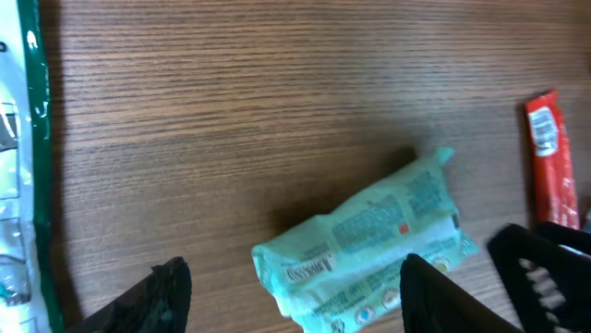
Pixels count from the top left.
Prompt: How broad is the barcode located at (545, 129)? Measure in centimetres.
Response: 1.9

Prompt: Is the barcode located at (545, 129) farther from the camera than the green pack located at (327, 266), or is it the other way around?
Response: barcode

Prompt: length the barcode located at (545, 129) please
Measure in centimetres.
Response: 3.3

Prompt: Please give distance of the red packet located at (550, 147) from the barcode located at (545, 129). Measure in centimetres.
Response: 1.4

